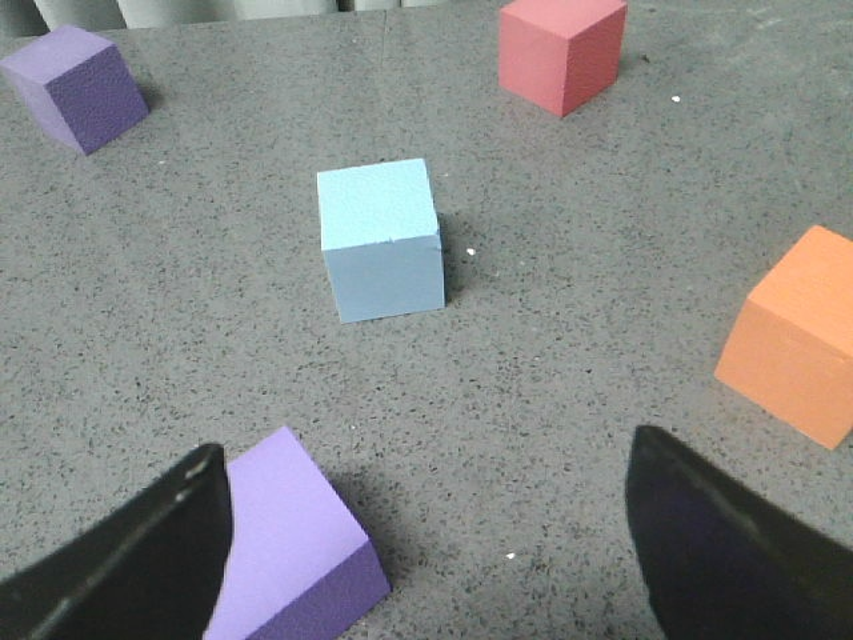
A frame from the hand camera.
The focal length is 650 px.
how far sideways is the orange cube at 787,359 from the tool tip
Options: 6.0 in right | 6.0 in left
6.0 in right
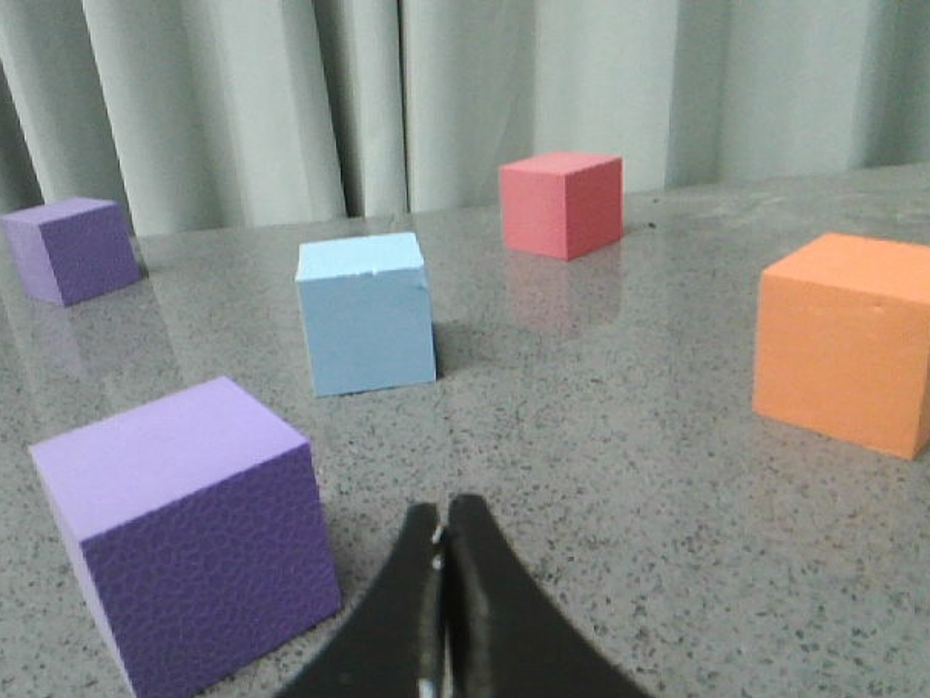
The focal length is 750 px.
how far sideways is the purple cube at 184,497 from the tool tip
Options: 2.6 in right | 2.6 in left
2.6 in left
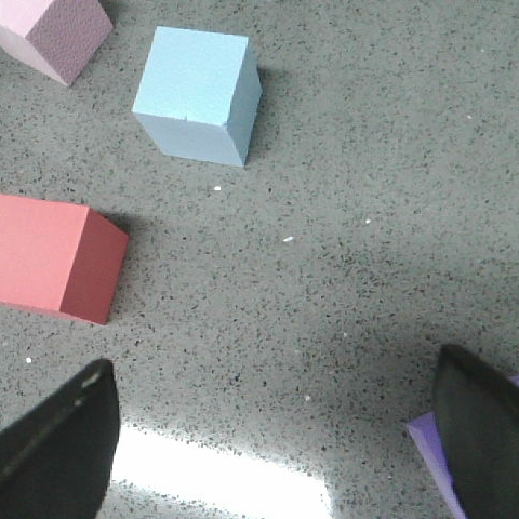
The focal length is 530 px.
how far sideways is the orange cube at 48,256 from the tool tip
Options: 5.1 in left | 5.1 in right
5.1 in left
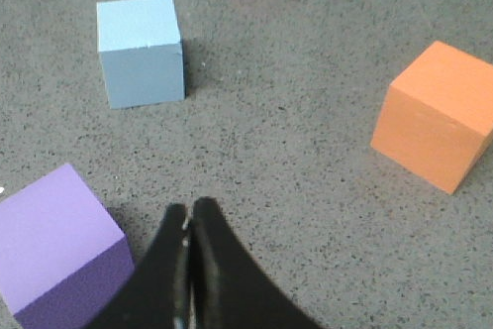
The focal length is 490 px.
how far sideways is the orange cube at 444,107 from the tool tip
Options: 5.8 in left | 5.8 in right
5.8 in right
